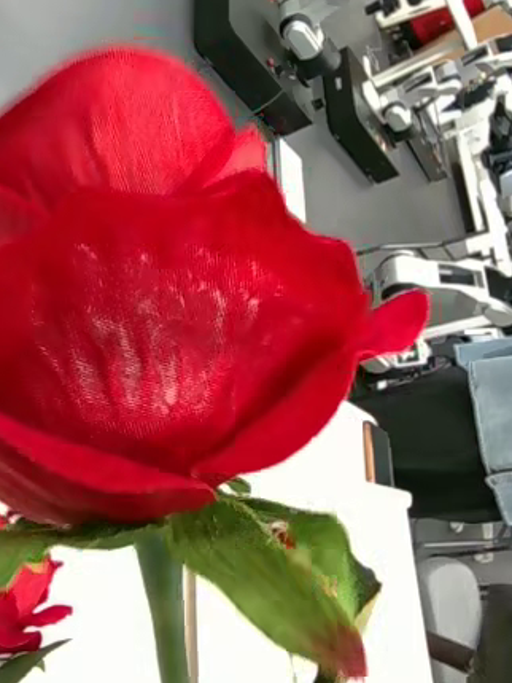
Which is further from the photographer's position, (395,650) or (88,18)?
(88,18)

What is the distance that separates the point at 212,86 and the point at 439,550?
2.261 m

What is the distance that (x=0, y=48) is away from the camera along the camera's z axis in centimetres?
151.8

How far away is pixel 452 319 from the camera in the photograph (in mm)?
2129

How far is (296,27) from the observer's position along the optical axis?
2.572 m

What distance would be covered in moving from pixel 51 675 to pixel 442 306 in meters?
1.862

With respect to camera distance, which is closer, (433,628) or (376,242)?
(433,628)

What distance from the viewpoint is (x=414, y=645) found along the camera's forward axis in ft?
2.252

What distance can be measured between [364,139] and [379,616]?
3285mm

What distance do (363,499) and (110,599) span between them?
276 mm

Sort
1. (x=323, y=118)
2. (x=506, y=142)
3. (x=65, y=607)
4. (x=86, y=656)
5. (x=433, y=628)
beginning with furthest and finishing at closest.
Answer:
(x=323, y=118) > (x=506, y=142) > (x=433, y=628) > (x=86, y=656) > (x=65, y=607)

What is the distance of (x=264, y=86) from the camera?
253.4 cm

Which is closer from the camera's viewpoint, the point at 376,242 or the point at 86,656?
the point at 86,656

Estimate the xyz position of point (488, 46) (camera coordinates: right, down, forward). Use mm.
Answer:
(1324, -1677, 3518)

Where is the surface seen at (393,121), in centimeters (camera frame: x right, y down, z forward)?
(84.7, -135.9, 382.7)

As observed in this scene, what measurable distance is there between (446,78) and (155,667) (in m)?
3.847

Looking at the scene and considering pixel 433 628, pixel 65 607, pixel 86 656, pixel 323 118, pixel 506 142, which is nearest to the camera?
pixel 65 607

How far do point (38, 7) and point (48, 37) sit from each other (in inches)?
3.74

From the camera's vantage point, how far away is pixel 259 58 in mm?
2445

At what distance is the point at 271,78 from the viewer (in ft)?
8.202

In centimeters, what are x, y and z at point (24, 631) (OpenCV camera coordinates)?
(-12.8, 16.0, 34.7)

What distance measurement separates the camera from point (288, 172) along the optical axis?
2700 millimetres

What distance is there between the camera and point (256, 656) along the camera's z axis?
609mm
